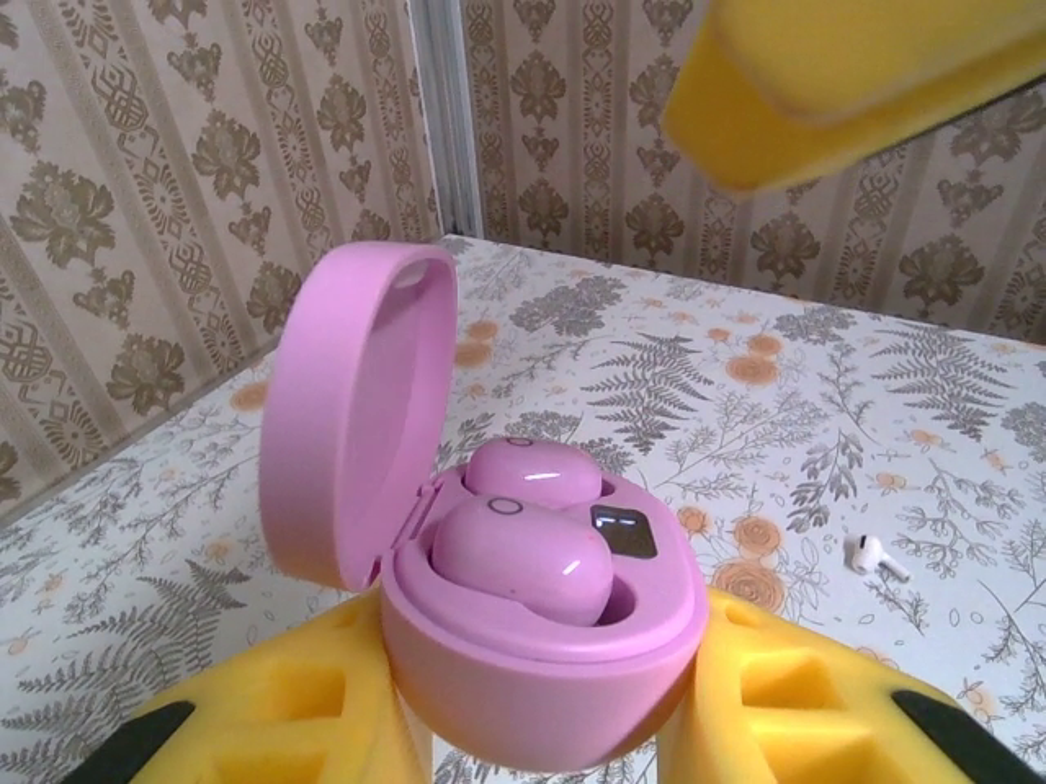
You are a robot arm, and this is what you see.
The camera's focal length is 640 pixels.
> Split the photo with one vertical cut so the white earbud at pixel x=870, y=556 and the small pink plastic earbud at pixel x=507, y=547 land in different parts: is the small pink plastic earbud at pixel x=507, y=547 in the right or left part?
Left
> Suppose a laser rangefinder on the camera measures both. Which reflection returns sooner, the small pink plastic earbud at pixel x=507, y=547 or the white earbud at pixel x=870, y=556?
The small pink plastic earbud
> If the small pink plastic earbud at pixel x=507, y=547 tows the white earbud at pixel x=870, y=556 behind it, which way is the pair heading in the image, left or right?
Left
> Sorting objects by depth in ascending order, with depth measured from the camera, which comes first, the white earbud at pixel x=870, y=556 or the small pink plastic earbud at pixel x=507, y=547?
The small pink plastic earbud
